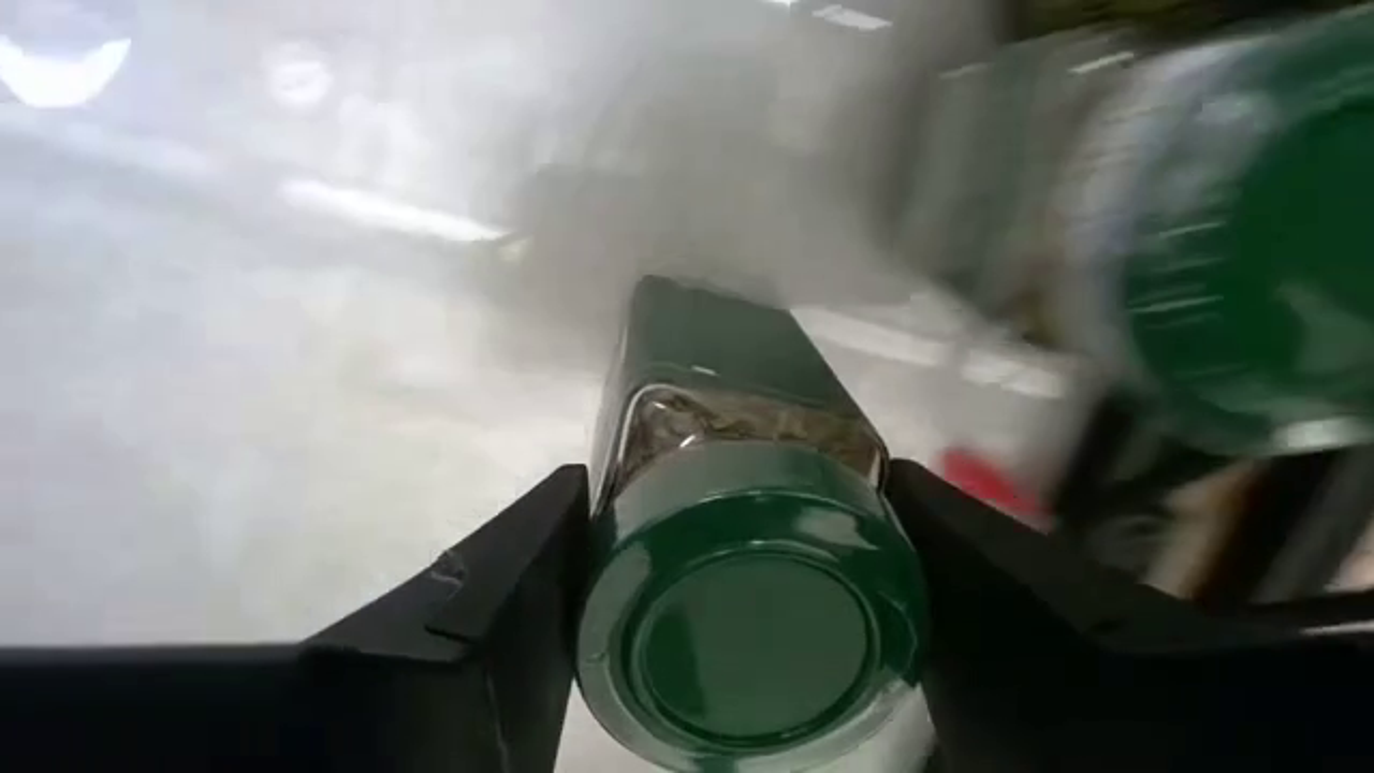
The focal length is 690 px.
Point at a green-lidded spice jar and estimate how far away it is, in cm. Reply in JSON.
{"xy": [752, 634], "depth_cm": 8.4}
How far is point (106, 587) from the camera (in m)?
0.219
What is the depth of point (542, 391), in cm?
19.1
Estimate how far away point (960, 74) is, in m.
0.158
